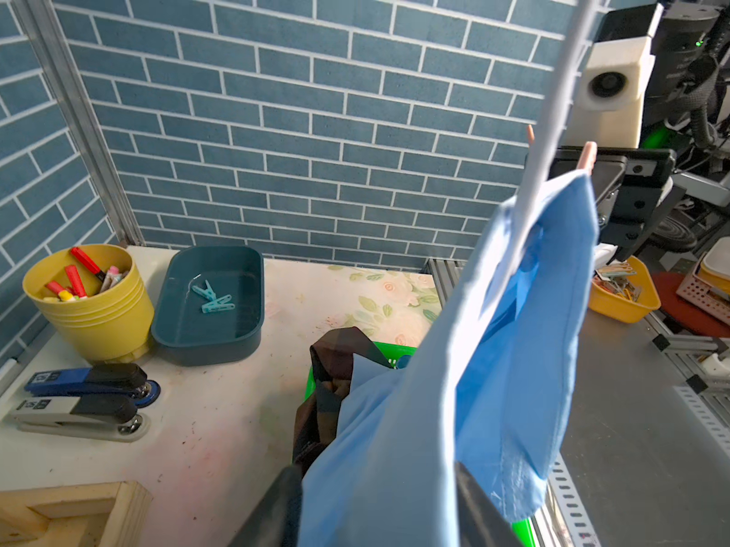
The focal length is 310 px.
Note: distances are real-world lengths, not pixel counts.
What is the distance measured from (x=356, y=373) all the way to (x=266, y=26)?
541 mm

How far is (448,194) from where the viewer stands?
0.723m

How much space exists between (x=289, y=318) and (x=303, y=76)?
1.367 ft

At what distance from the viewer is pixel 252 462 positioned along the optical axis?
0.407 meters

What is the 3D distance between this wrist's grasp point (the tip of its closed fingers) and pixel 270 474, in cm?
38.7

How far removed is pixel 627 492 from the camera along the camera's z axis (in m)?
0.446

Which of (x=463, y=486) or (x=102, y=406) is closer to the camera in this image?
(x=463, y=486)

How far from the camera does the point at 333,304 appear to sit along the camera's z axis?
65.2 centimetres

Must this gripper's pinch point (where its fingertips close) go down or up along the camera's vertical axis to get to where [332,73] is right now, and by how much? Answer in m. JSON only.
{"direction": "up", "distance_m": 0.391}

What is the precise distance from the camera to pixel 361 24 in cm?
53.5

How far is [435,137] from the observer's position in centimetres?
64.6

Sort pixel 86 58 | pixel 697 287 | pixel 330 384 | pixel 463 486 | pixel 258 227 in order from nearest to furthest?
1. pixel 463 486
2. pixel 330 384
3. pixel 86 58
4. pixel 258 227
5. pixel 697 287

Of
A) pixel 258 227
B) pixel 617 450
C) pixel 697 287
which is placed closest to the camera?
pixel 617 450

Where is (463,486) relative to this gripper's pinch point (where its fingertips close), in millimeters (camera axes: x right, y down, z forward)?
(23, -5, -16)

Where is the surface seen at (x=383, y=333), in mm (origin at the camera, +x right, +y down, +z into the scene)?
(37, 116, 611)

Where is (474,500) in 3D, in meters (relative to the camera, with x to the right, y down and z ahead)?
(0.026, 0.051, 0.070)

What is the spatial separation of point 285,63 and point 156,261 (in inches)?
18.16

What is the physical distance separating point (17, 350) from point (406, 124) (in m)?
0.752

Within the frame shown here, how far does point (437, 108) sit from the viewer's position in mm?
613

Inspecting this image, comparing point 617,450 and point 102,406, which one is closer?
point 102,406

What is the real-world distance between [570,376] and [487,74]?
631 millimetres

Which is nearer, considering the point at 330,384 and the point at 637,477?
the point at 330,384

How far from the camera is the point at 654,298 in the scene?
2.431ft

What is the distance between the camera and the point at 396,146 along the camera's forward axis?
65.5 centimetres

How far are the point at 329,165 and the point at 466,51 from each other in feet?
1.045

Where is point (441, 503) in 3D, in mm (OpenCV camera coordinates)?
(15, 42, 57)

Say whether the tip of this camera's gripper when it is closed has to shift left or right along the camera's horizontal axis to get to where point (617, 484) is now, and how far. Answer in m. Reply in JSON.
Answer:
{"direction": "right", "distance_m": 0.396}
